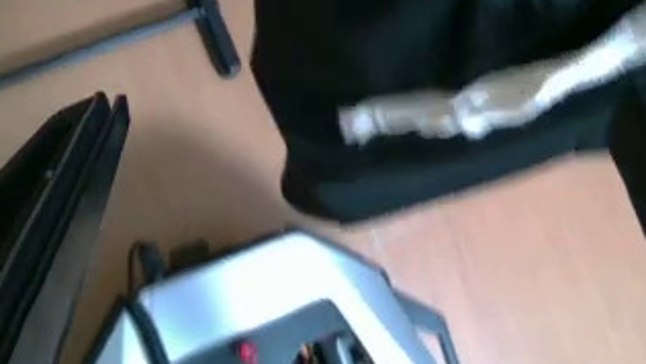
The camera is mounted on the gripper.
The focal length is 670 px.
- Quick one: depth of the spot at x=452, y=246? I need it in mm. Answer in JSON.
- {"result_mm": 1313}
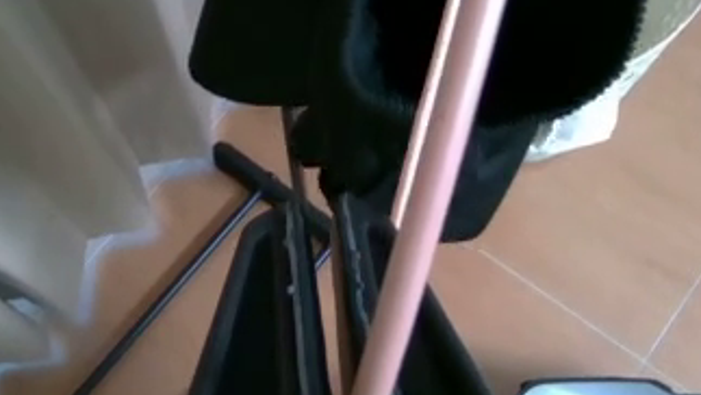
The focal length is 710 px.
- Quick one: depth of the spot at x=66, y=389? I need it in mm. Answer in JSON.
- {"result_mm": 1143}
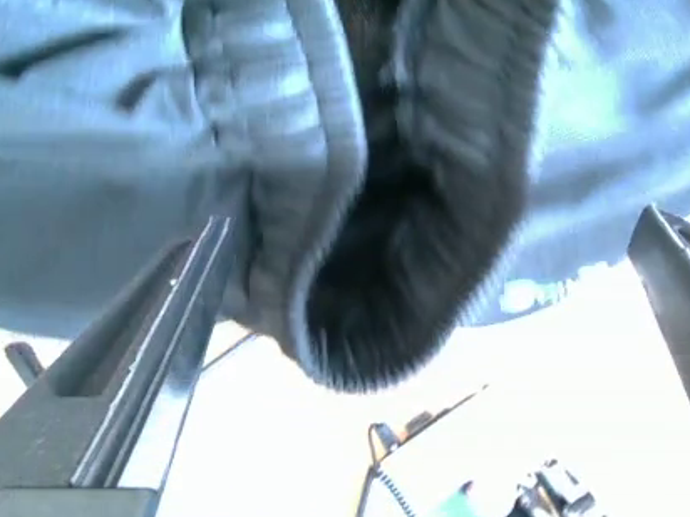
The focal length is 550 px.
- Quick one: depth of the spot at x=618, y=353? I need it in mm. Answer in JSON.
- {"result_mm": 1192}
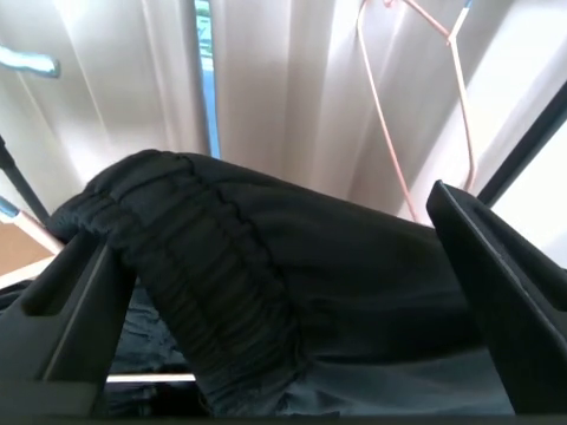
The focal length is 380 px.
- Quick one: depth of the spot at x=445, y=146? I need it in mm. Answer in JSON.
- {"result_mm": 610}
